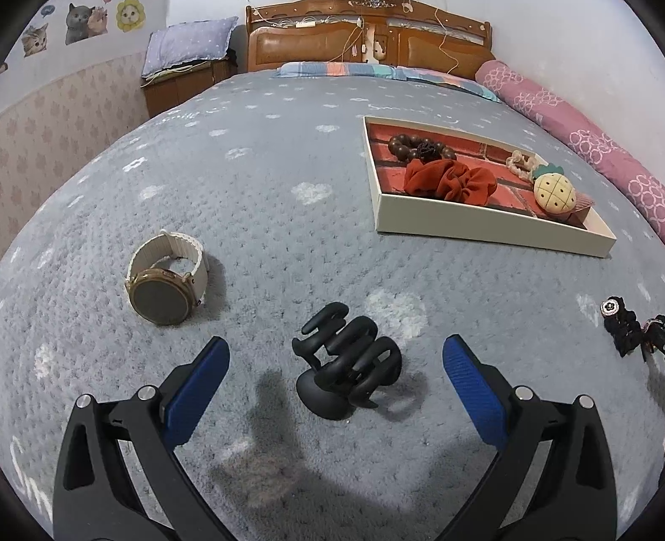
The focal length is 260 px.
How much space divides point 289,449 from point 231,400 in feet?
0.130

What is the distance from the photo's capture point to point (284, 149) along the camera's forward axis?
0.327 metres

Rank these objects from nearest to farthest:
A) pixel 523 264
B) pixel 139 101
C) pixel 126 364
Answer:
pixel 126 364, pixel 523 264, pixel 139 101

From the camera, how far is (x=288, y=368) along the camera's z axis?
133 mm

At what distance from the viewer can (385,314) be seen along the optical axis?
0.514ft

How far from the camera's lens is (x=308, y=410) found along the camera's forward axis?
11.7 cm

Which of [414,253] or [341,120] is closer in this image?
[414,253]

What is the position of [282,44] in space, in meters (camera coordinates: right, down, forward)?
(-0.336, -1.480, 1.211)

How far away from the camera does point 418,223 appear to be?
0.643 ft

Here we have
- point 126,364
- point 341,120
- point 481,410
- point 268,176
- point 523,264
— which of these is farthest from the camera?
point 341,120

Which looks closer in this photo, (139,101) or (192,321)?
(192,321)

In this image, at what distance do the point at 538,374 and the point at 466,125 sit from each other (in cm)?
59.9

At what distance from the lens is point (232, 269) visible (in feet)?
0.580

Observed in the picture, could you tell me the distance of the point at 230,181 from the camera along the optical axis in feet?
0.861

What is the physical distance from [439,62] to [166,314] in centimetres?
196.1

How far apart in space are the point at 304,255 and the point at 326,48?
174.5 centimetres

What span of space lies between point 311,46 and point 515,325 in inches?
72.45

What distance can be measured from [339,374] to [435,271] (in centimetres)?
12.0

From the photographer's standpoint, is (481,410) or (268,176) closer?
(481,410)

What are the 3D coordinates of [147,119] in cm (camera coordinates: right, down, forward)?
(-132.9, -106.7, 128.3)

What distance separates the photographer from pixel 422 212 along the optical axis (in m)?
0.187

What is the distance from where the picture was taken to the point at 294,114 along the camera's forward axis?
47.0 centimetres

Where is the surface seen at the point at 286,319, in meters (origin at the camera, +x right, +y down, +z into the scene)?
(-0.028, 0.029, 0.153)
